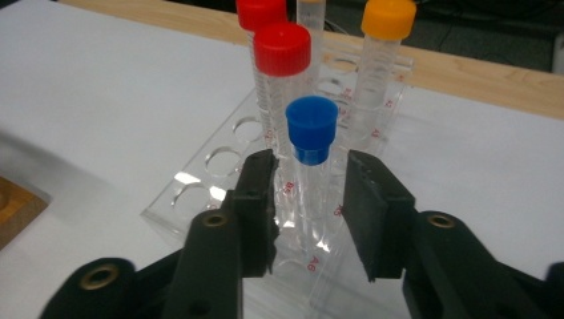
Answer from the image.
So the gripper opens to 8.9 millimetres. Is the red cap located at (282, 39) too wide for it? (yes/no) Yes
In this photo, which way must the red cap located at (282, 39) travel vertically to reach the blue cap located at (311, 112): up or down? Down
